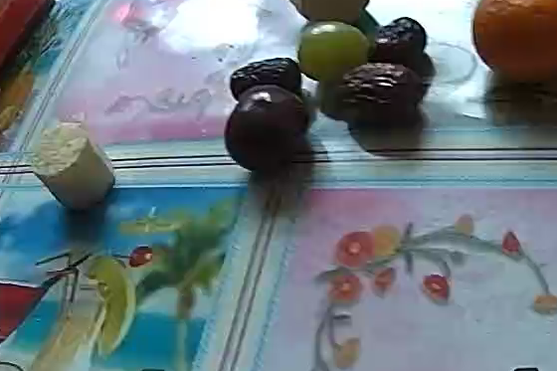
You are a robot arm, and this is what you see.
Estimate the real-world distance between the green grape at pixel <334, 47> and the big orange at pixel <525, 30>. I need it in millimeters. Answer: 70 millimeters
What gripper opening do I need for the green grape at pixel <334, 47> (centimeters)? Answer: 2.7 centimeters
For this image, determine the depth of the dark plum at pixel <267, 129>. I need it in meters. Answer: 0.201 meters
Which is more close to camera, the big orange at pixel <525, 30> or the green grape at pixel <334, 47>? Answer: the big orange
